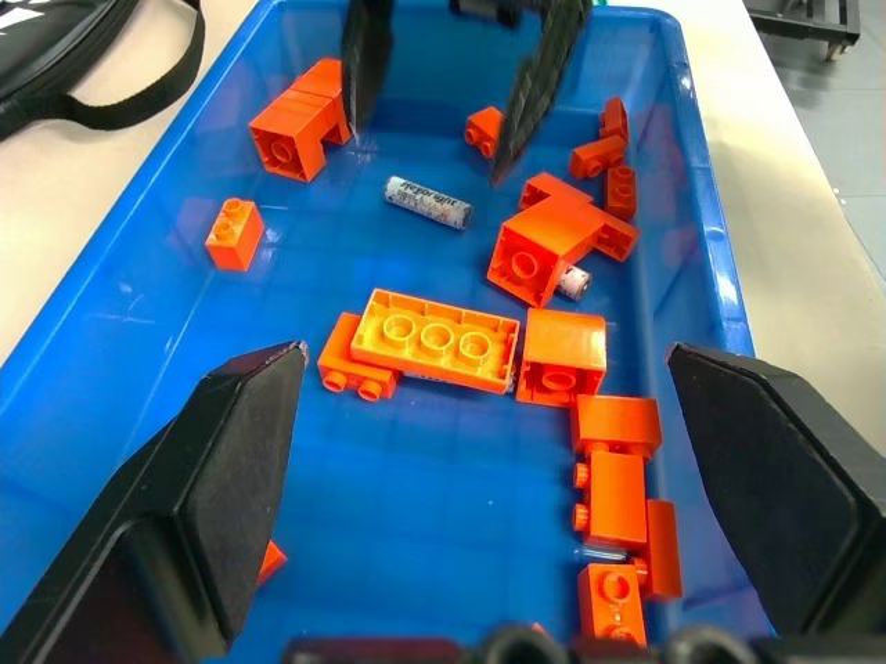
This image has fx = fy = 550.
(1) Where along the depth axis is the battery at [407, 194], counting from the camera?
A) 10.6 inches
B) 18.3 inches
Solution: A
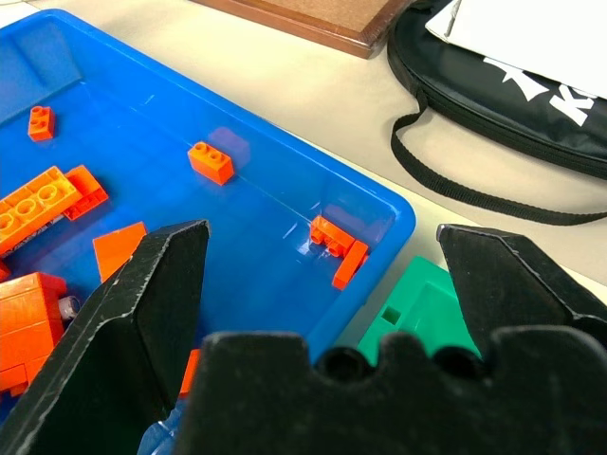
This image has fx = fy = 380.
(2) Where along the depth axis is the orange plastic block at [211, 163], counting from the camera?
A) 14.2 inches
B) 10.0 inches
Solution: B
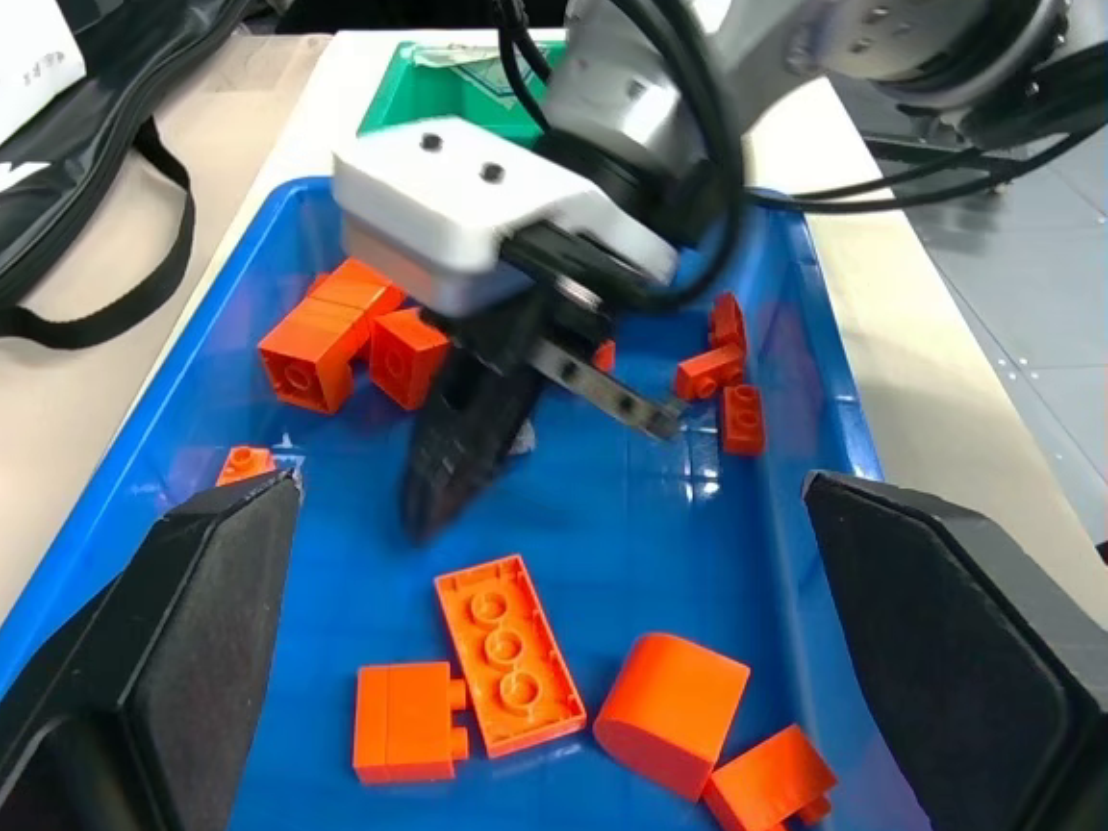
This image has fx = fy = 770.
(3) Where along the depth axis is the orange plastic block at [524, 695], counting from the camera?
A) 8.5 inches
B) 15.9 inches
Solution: A
